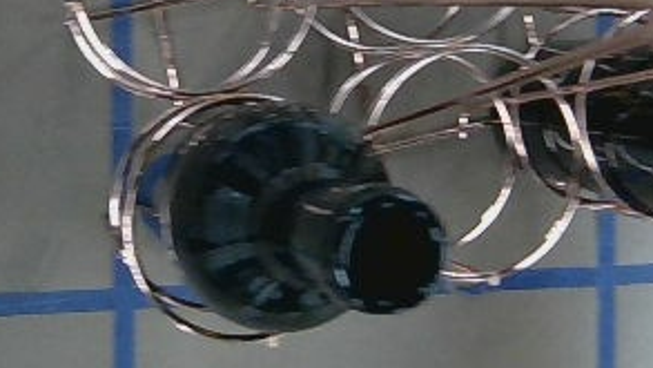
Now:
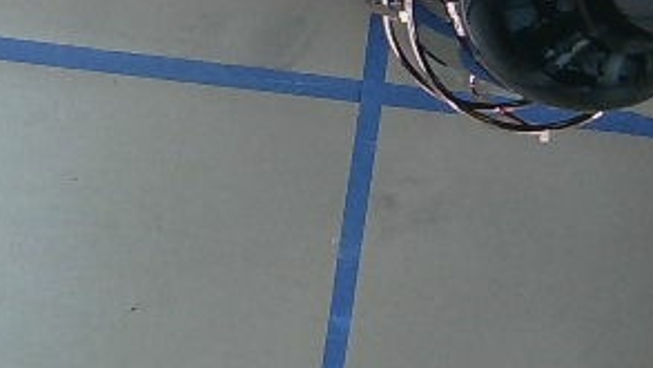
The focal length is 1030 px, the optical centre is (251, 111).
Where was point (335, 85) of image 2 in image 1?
[86, 298]
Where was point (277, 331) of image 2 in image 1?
out of view
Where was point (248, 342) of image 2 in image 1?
out of view
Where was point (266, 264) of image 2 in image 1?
out of view
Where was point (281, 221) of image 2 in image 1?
out of view
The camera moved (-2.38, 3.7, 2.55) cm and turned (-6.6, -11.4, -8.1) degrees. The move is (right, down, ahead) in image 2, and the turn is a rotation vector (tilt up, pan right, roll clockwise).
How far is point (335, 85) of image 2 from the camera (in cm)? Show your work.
Match in image 1: (86, 298)
Lens distortion: small
With the camera's turn undone = (86, 298) rotated by (6.6, 11.4, 8.1) degrees = (277, 166)
Parallax in y = 166 - 85 = 81 px
Pixels from centre = 166 - 111 = 55 px
Depth = (focal length * move down - pixels from centre * move ahead) / parallax = (1030 * 3.7 - 55 * 2.55) / 81 = (3811 - 140.25) / 81 = 3670.75 / 81 = 45.3 cm
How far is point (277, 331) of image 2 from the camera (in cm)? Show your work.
Match in image 1: out of view, so can't triangulate
Depth ~ 46.3 cm
